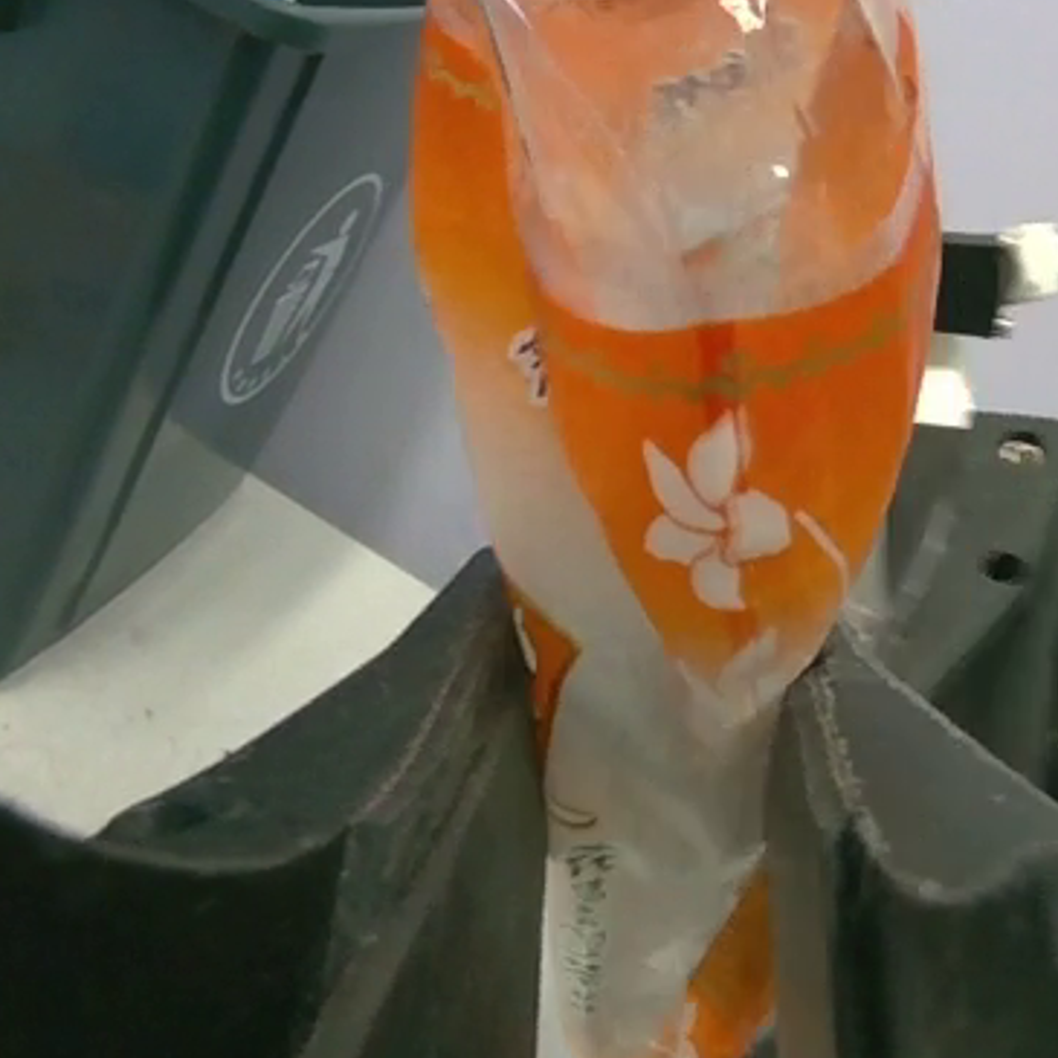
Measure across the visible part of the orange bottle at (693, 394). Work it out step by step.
Real size ≈ 3.5 cm
Edges: (463, 422), (921, 367)
Apparent size = √((921 - 463)² + (422 - 367)²) = 461 px
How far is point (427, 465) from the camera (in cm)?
83.9
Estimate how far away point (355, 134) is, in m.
0.530
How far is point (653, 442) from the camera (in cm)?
9.0
